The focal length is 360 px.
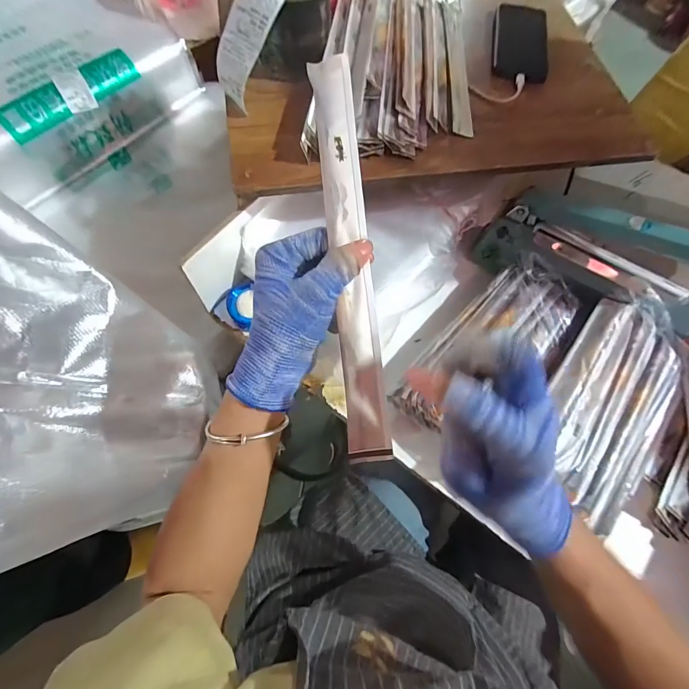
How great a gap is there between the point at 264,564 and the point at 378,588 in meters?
0.146

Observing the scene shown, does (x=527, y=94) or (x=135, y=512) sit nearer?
(x=135, y=512)

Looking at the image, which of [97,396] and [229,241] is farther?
[229,241]

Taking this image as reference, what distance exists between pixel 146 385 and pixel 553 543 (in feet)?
1.286

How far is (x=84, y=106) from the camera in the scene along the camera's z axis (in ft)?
2.332

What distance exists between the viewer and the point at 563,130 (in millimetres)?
471

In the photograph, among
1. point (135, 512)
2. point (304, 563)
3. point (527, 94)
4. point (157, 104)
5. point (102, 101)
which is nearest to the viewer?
point (135, 512)

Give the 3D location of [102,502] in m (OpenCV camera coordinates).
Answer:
(-0.217, 0.141, 0.322)

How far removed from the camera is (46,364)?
0.329 meters

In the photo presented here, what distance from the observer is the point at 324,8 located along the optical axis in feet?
1.414

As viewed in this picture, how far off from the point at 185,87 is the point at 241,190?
2.098 ft

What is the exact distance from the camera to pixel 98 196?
73.8cm

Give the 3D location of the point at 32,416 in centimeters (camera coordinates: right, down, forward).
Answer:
(-27.9, 6.5, 32.1)

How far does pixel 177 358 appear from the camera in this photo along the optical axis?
1.360 ft

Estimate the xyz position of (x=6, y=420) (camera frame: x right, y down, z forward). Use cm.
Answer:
(-28.9, 6.5, 30.7)

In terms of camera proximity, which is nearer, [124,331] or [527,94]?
[124,331]

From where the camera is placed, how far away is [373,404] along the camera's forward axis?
9.39 inches

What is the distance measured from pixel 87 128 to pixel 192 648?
92.8cm

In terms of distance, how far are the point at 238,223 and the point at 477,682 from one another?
483mm

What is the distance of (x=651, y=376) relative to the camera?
1.486 ft

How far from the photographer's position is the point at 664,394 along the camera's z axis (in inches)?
18.11

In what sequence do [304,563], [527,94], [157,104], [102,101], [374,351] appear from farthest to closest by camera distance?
[157,104] → [102,101] → [527,94] → [304,563] → [374,351]

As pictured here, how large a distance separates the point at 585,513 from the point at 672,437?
206mm
